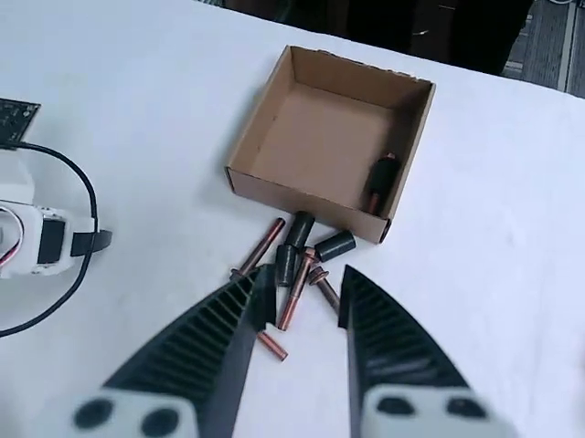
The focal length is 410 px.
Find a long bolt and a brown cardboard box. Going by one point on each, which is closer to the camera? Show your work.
Long bolt: pixel (309, 255), depth ≈ 35.9 cm
Brown cardboard box: pixel (330, 113), depth ≈ 43.0 cm
Comparison: 35.9 < 43.0
Closer: long bolt
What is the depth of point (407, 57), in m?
0.45
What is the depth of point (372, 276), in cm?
36.4
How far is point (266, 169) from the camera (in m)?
0.41
